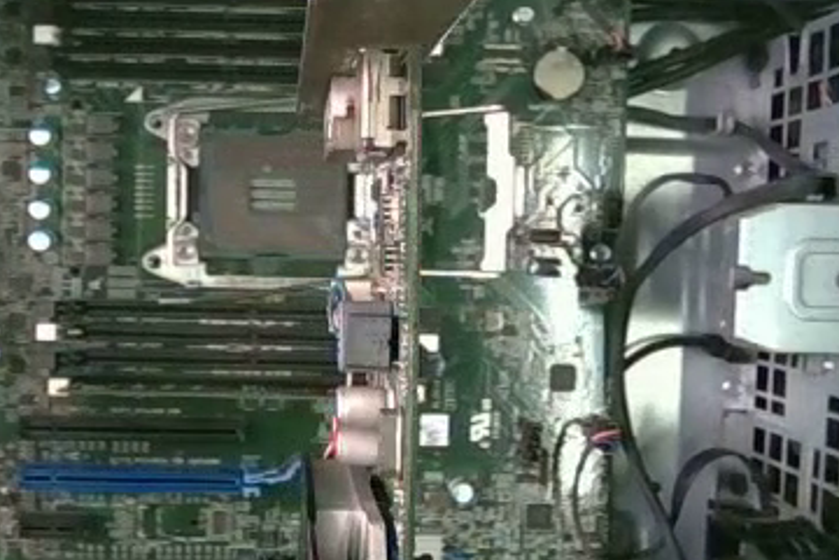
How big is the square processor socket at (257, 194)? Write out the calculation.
Actual size ≈ 6.0 cm
Endpoints: (196, 190), (345, 200)
Size in the image = √((345 - 196)² + (200 - 190)²) = 149 px
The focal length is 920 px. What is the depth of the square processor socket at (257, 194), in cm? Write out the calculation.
Depth = focal length × actual size / size in the image = 920 × 6.0 / 149 = 37.0 cm
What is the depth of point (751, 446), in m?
0.389
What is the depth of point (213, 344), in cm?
37.2
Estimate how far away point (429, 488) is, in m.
0.380
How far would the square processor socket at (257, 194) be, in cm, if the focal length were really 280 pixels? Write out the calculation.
Depth = focal length × actual size / size in the image = 280 × 6.0 / 149 = 11.3 cm
